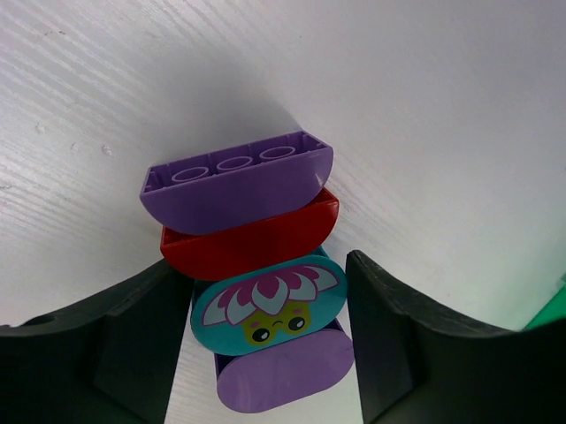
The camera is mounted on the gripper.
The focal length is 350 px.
Input: Before I go further, how long is the purple curved brick at 231,187? Answer in millimeters. Reply in plain English.
Output: Around 59 millimetres long.
